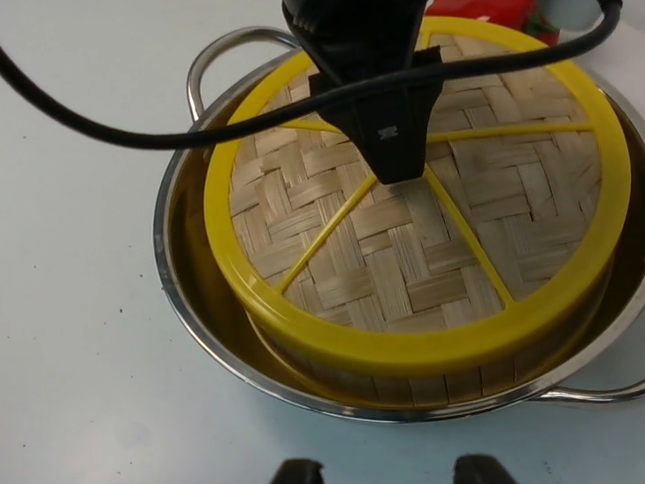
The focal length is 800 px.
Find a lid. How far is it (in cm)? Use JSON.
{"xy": [410, 277], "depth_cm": 39.2}
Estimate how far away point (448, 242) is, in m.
0.397
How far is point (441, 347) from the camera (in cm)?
37.7
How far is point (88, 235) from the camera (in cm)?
55.4
